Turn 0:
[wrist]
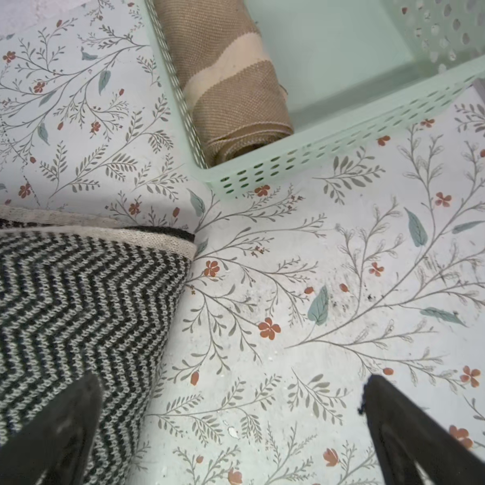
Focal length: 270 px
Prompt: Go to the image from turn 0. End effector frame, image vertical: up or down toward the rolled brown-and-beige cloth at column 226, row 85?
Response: Up.

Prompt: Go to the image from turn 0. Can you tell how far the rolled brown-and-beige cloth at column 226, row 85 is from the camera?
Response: 9.0in.

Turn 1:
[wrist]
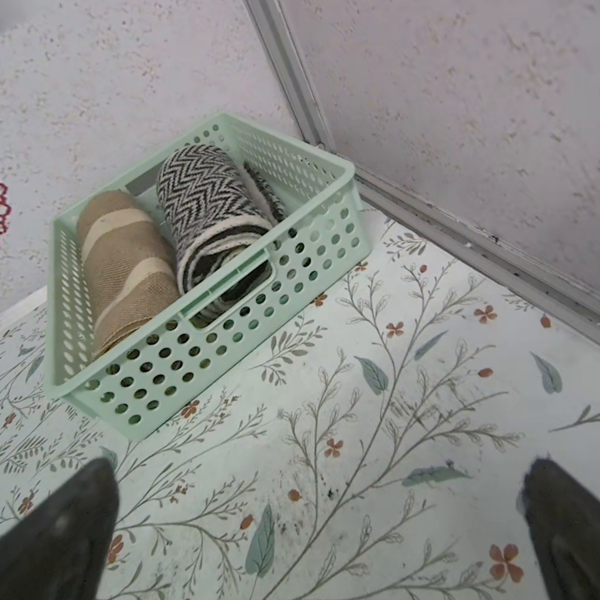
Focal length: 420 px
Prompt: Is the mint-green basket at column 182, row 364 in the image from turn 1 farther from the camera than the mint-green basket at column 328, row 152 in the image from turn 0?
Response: Yes.

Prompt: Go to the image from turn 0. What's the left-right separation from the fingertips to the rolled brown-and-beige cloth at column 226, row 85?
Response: Left: 0.3in.

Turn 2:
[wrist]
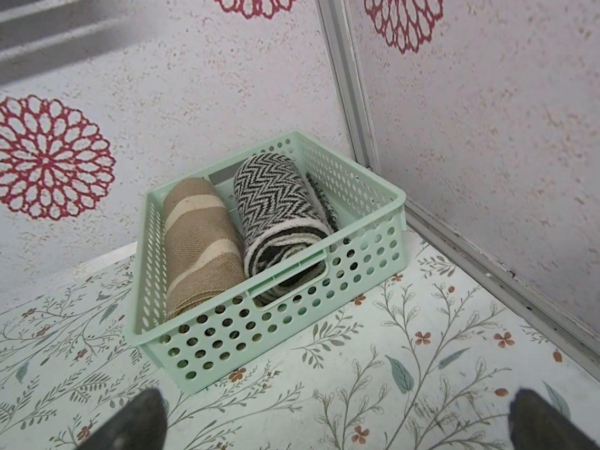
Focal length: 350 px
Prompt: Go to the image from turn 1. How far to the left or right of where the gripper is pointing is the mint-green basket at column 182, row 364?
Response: Left: 4.1in.

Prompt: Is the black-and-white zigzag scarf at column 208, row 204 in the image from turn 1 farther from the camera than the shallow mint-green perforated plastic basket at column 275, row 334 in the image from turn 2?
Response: Yes.

